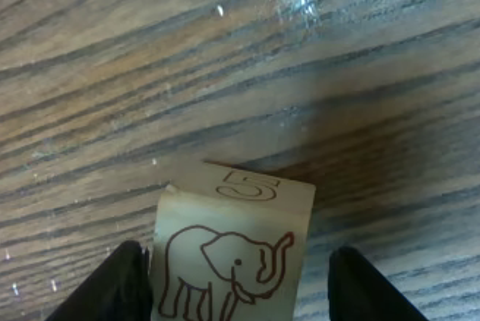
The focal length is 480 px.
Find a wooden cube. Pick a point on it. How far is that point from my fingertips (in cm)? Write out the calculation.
Where the fingertips would meet: pixel (249, 269), depth ~ 9.5 cm
Wooden cube: pixel (233, 213), depth ~ 8.8 cm
Forward = object depth - fingertip depth = 8.8 - 9.5 = -0.7 cm
Right of the fingertips ~ -0.3 cm
Down from the fingertips ~ -1.3 cm
Distance = sqrt(forward**2 + right**2 + down**2) = sqrt((-0.7)**2 + (-0.3)**2 + (-1.3)**2) = 1.5 cm
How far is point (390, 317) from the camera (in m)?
0.07
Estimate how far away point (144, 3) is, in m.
0.13
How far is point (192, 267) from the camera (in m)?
0.09
